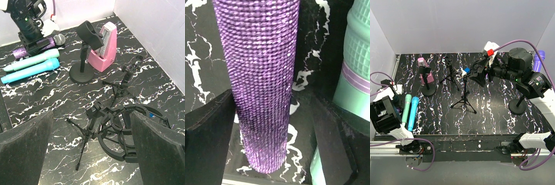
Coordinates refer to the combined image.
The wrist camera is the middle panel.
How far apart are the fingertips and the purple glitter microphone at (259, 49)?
6.2 centimetres
